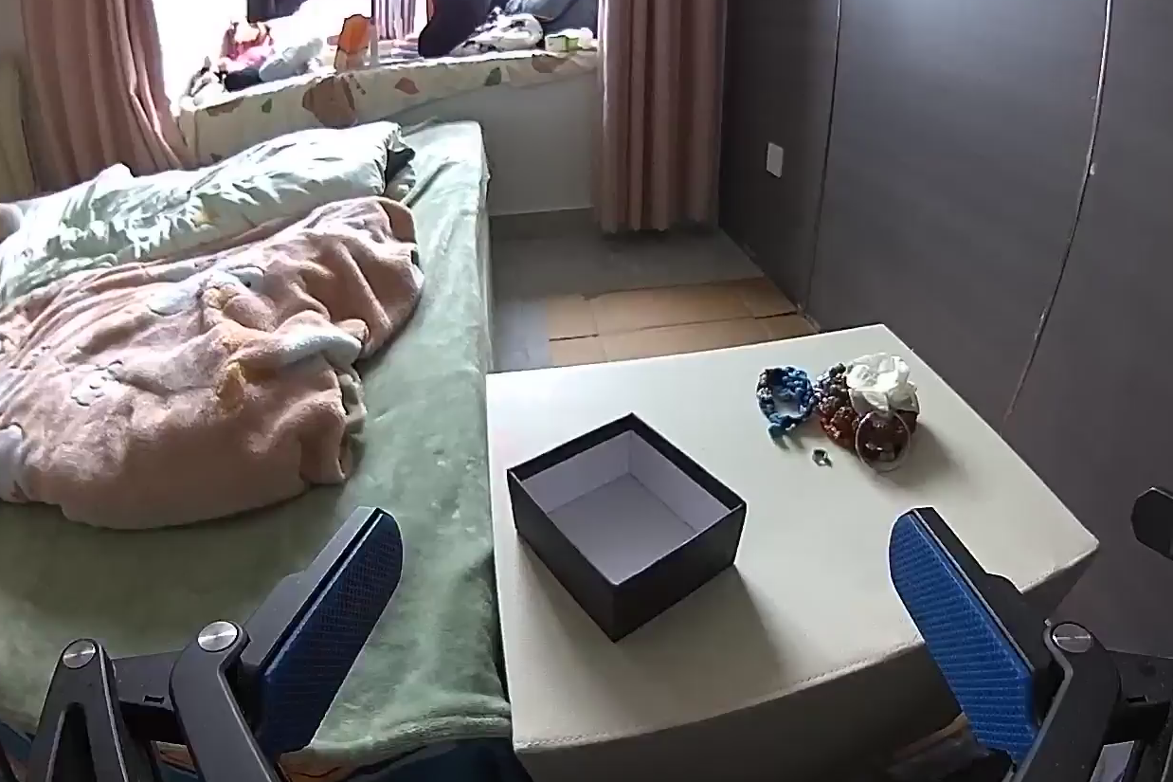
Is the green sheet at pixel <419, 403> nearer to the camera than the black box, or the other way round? The black box sits closer.
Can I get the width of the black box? That'd be about 11.6 cm.
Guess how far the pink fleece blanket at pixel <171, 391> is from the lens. The camera is 37.4 cm from the pink fleece blanket.
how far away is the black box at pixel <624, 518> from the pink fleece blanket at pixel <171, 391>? Roughly 39.6 cm in a straight line.
